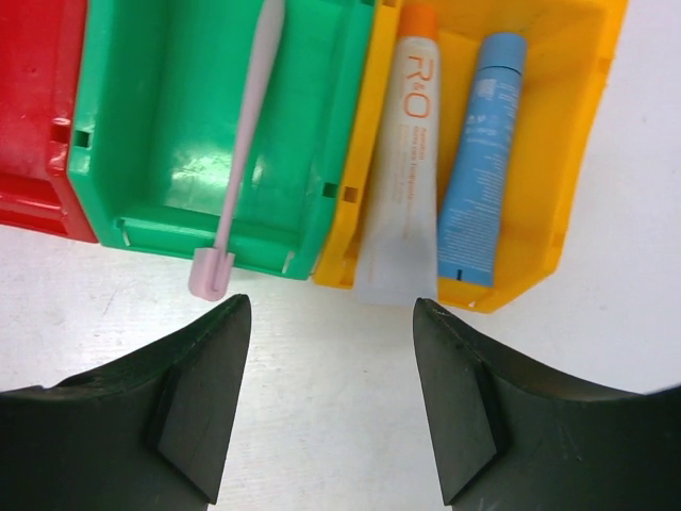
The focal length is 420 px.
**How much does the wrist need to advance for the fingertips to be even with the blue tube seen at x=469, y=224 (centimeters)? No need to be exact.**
Close to 9 cm.

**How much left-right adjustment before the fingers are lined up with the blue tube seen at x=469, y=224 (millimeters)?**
For the blue tube seen at x=469, y=224: 78 mm right.

